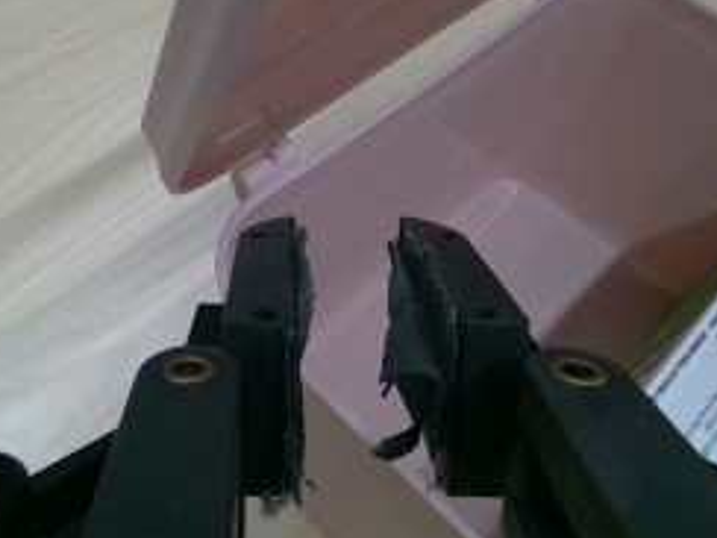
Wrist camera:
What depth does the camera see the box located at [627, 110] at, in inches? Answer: ~11.6 in.
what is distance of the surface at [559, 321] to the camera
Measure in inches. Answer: ~12.4 in.
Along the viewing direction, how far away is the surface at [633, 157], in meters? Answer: ~0.306 m.
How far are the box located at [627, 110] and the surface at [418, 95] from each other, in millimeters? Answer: ~136 mm.
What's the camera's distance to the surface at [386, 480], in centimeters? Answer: ~15.3 cm.
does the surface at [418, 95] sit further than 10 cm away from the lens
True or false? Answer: True.
